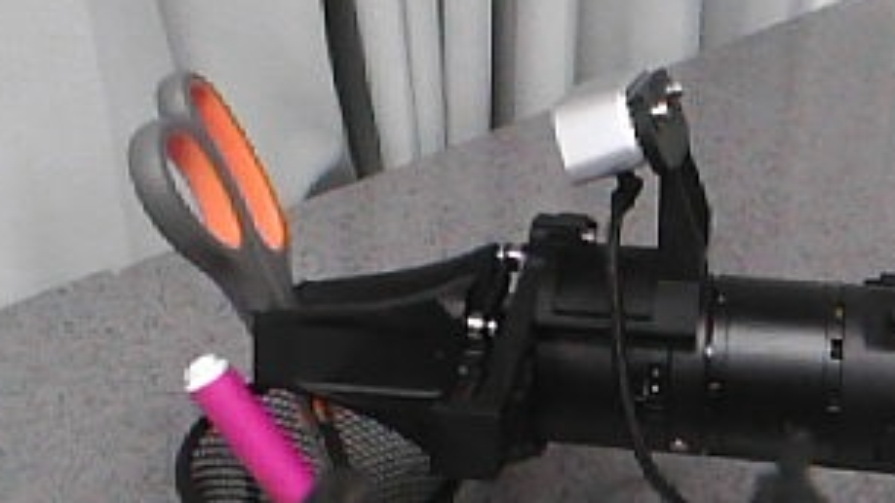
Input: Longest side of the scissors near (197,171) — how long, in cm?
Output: About 7.1 cm.
